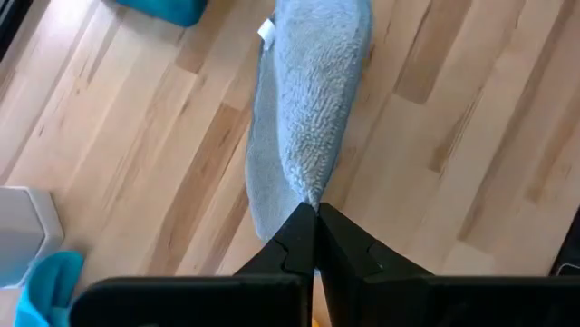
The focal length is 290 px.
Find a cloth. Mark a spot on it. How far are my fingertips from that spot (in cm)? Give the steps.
Where the fingertips would meet: pixel (319, 217), depth ≈ 11.0 cm
Cloth: pixel (55, 273), depth ≈ 34.3 cm
Forward = object depth − fingertip depth = 34.3 − 11.0 = 23.3 cm
Right of the fingertips ≈ -29.0 cm
Down from the fingertips ≈ 10.8 cm
Straight-line distance = √(forward² + right² + down²) = √(23.3² + (-29.0)² + 10.8²) = 38.7 cm
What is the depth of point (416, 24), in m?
0.338
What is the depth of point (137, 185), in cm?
36.1
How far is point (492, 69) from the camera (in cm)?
32.2
